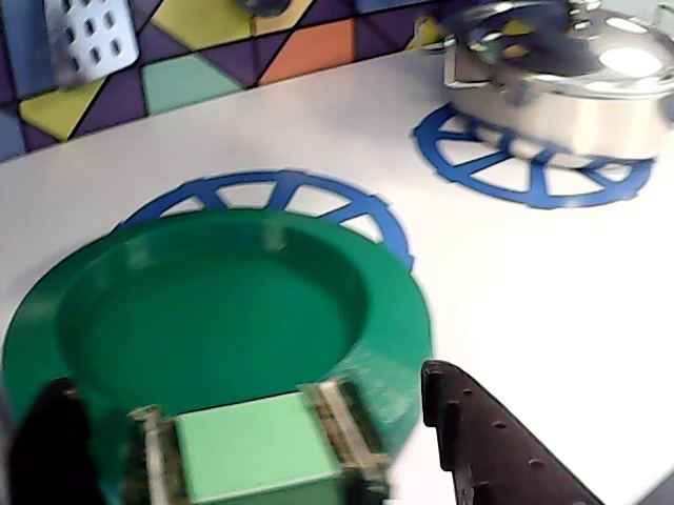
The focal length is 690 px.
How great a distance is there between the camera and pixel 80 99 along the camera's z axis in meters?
0.326

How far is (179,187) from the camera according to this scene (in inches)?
11.19

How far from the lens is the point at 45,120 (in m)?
0.322
